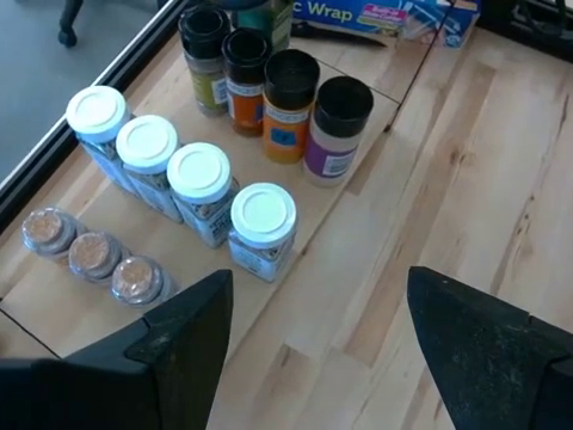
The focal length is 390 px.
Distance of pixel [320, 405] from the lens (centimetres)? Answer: About 36.1 cm
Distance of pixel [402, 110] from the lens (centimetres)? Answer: About 49.1 cm
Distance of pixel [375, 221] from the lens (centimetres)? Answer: About 43.2 cm
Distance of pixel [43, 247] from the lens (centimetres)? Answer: About 30.2 cm
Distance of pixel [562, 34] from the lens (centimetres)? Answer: About 52.1 cm
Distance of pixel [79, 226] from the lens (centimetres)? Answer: About 32.6 cm
